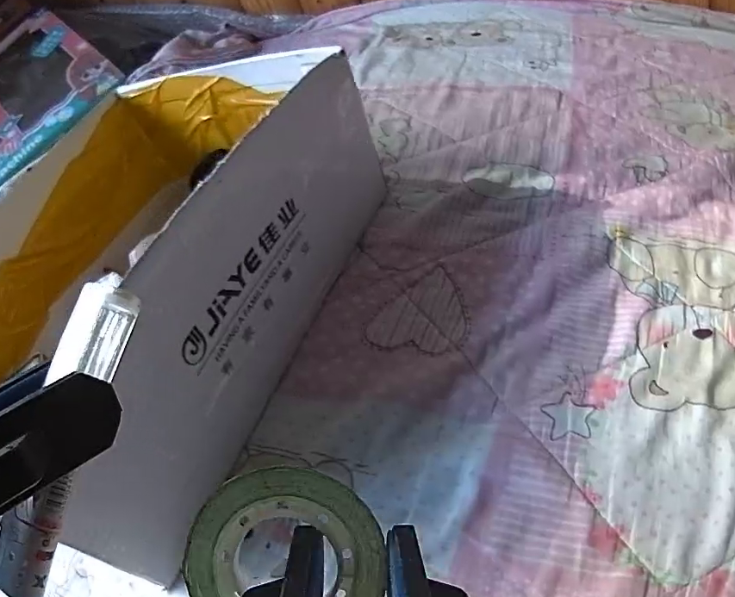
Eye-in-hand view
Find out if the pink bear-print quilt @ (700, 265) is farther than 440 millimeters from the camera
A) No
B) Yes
A
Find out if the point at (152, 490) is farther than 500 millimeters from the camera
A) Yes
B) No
B
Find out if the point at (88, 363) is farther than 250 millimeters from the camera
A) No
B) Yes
A
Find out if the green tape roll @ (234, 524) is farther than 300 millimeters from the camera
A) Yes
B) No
B
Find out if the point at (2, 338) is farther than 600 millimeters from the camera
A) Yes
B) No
B
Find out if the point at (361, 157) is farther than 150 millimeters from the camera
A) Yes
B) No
A
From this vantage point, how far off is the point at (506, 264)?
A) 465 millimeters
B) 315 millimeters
B
